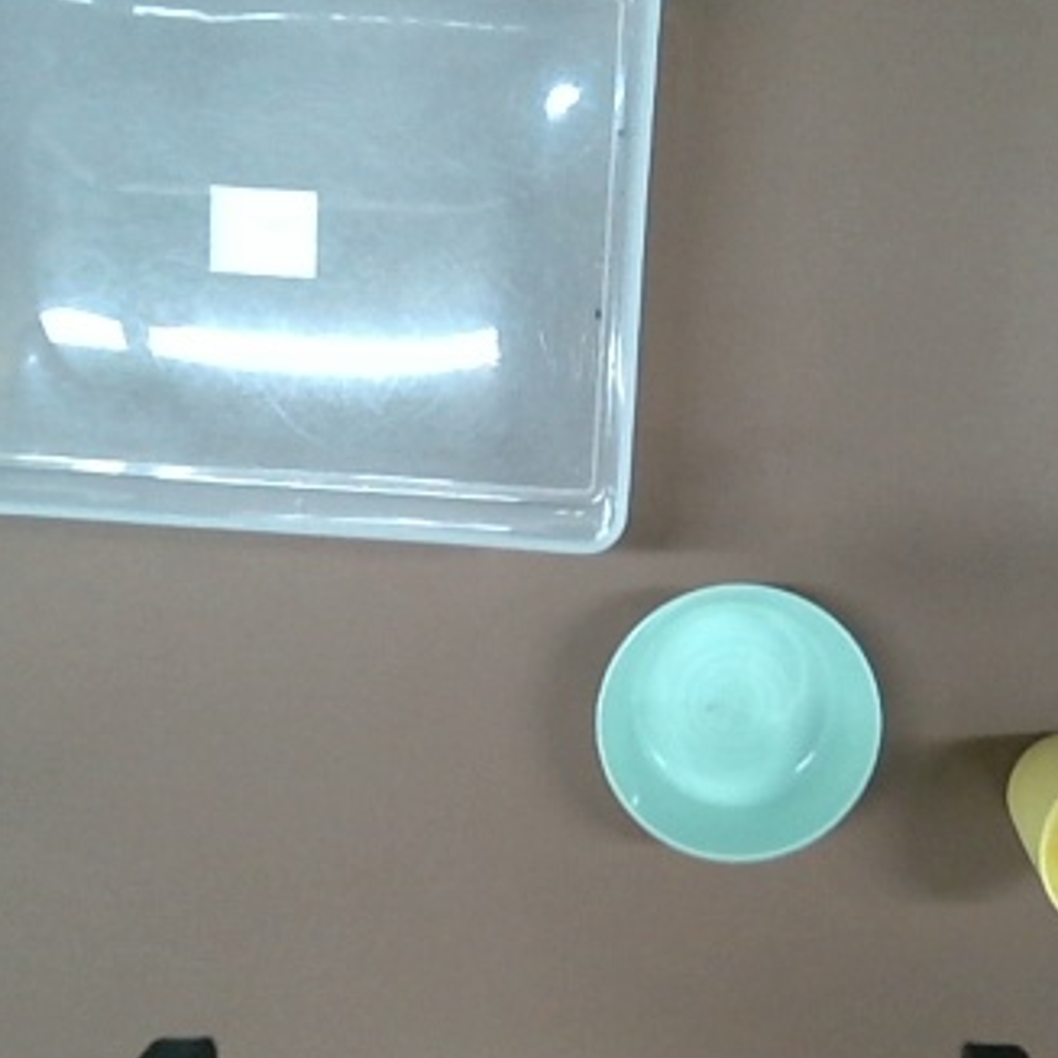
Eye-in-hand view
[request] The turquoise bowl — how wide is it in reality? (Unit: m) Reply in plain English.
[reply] roughly 0.125 m
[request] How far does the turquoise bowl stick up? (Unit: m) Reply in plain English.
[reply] It's 0.026 m tall.
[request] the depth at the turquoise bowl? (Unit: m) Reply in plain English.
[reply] The depth is 0.576 m.
